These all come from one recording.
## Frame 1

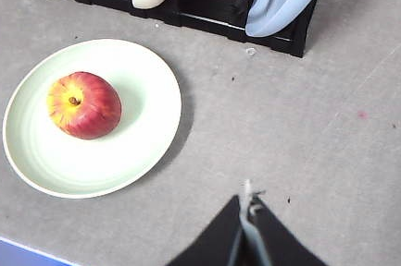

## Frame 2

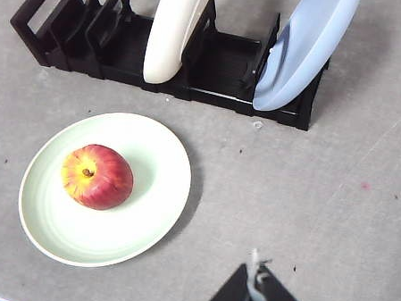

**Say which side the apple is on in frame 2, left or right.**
left

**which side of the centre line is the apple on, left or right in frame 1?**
left

